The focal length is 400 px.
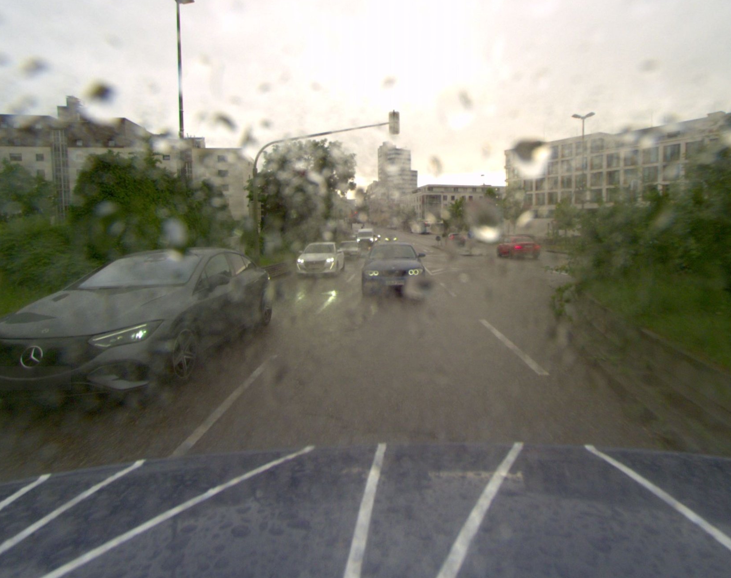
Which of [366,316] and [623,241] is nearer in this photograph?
[623,241]

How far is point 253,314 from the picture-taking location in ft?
22.8

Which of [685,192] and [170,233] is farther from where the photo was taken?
[170,233]

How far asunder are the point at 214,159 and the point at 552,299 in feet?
253

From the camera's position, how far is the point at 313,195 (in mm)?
36252

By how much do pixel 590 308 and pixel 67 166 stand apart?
94261 mm

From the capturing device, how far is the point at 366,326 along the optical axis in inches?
297

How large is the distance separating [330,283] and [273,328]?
24.8 ft

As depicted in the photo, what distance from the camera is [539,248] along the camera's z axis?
911 inches

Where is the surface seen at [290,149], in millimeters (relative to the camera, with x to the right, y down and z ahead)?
(-6220, -11430, 32180)

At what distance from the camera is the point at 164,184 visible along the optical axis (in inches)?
503

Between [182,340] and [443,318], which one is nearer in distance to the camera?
[182,340]

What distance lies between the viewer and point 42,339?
4004mm

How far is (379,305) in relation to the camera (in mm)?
10227

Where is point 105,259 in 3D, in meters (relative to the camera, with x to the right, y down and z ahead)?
(-6.20, -0.74, 9.85)

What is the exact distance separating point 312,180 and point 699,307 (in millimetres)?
30189

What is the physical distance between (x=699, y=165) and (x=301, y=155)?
29289mm

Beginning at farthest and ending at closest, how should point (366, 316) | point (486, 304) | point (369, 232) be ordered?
point (369, 232), point (486, 304), point (366, 316)

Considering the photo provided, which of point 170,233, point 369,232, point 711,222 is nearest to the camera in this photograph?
point 711,222

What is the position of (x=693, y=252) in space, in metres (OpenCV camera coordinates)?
(3.48, -0.38, 4.14)

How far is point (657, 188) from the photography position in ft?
22.8

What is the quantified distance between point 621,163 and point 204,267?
279 feet

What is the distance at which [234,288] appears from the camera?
645cm
